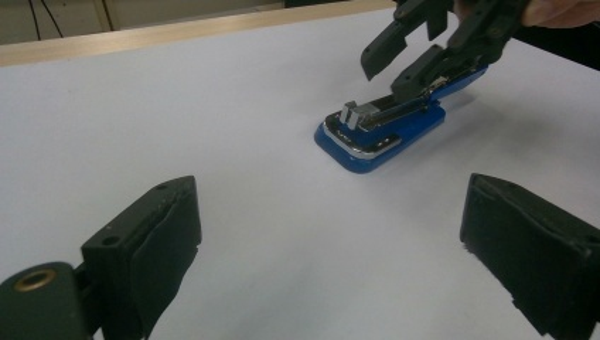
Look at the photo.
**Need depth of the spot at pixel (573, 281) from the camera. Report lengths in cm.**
about 6.1 cm

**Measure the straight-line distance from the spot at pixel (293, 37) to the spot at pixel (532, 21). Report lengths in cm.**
about 26.6 cm

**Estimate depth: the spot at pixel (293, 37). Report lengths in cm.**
about 39.6 cm

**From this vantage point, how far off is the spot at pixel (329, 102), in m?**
about 0.299 m

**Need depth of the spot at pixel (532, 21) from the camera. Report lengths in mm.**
about 194 mm

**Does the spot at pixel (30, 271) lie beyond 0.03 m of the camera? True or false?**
true

